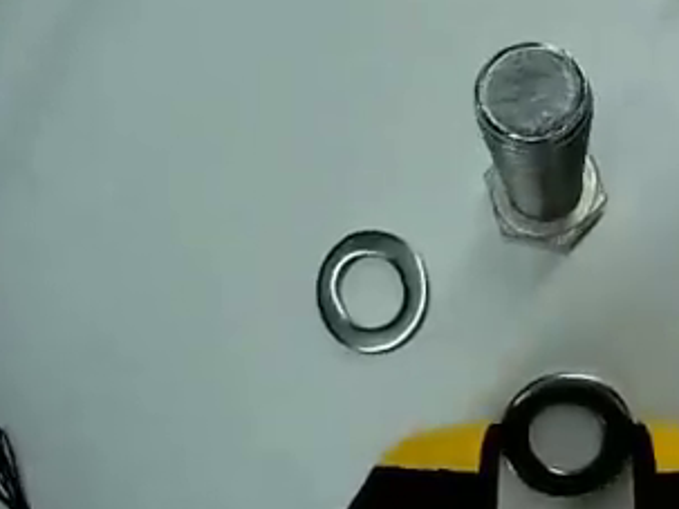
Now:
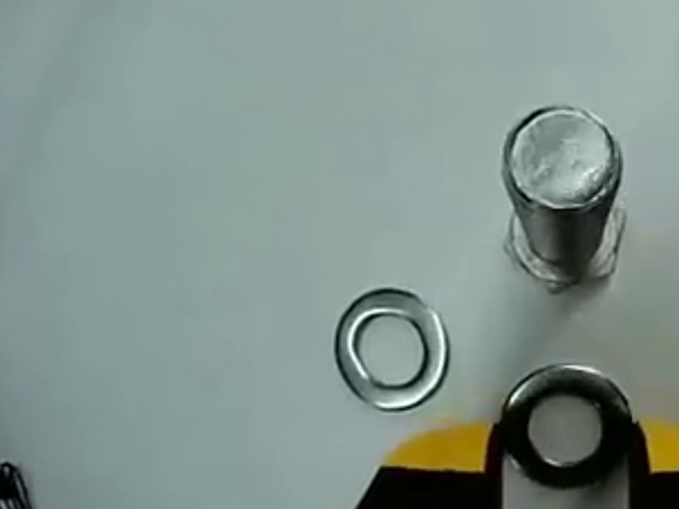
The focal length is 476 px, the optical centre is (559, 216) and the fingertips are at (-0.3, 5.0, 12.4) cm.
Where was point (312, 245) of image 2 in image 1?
[298, 192]
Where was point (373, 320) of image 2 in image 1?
[355, 262]
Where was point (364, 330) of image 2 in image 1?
[346, 273]
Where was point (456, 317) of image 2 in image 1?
[436, 263]
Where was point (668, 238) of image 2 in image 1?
[649, 195]
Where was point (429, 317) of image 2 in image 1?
[410, 256]
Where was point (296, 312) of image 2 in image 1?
[279, 265]
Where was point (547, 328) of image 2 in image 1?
[528, 285]
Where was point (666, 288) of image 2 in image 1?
[646, 246]
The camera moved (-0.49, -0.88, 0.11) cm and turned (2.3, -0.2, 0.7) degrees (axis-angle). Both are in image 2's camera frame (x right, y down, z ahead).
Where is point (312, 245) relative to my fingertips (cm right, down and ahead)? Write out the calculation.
Same point in image 1: (298, 192)
Lens distortion: too large to triangulate
Depth by eye ≈ 13.8 cm
Right of the camera ≈ -8.0 cm
Down from the camera ≈ 0.9 cm
Offset = (right, down, depth) − fingertips = (-8.0, 0.9, 13.8) − (-0.3, 5.0, 12.4) = (-7.7, -4.1, 1.4) cm
Between the fingers? no
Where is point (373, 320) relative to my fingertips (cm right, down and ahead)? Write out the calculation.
Same point in image 1: (355, 262)
Lens distortion: too large to triangulate
Depth by eye ≈ 13.3 cm
Right of the camera ≈ -5.6 cm
Down from the camera ≈ 3.1 cm
Offset = (right, down, depth) − fingertips = (-5.6, 3.1, 13.3) − (-0.3, 5.0, 12.4) = (-5.3, -1.9, 0.9) cm
Between the fingers? no
